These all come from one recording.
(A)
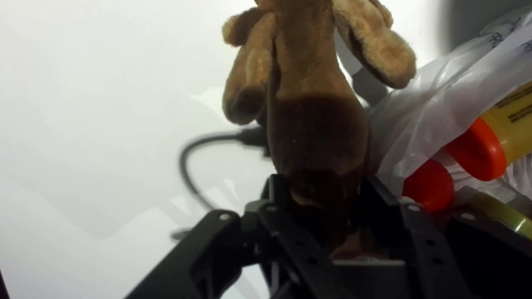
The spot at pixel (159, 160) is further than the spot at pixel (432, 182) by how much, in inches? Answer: 3.3 inches farther.
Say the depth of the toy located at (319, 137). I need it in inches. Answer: Close to 5.8 inches.
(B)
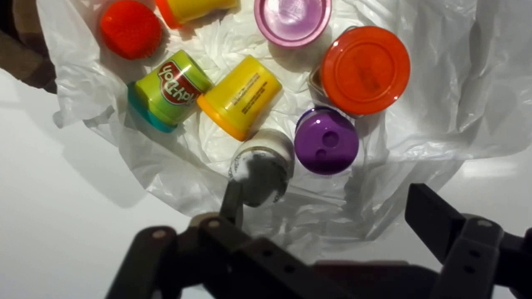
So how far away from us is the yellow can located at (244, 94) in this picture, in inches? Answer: The depth is 9.1 inches.
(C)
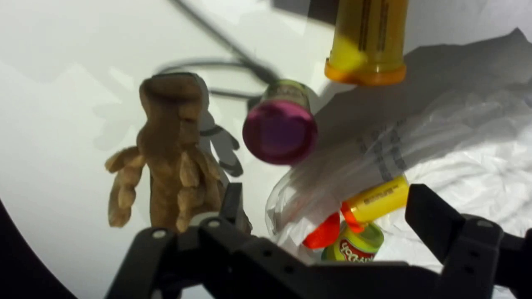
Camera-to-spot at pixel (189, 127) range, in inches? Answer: Maybe 9.4 inches.
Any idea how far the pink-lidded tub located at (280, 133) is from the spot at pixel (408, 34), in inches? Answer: About 4.4 inches, straight-line.
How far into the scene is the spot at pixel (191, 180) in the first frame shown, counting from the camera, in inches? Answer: Roughly 10.5 inches.
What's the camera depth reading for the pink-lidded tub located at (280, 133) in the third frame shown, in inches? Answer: I'd estimate 8.0 inches.
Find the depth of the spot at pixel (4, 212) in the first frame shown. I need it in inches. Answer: It's about 12.6 inches away.
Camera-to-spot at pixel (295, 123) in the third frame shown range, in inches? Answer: Close to 7.8 inches.
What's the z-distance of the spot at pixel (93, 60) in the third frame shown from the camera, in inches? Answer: The depth is 10.2 inches.
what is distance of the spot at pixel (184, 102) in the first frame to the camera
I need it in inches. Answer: Approximately 9.7 inches.
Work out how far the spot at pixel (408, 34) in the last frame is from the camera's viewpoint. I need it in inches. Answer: It's 8.4 inches away.
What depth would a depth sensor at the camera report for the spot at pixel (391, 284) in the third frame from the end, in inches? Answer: Roughly 3.4 inches from the viewpoint.
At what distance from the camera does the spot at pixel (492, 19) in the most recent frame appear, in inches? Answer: Around 7.9 inches.
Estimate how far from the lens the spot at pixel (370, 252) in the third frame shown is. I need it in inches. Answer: Depth: 11.6 inches.
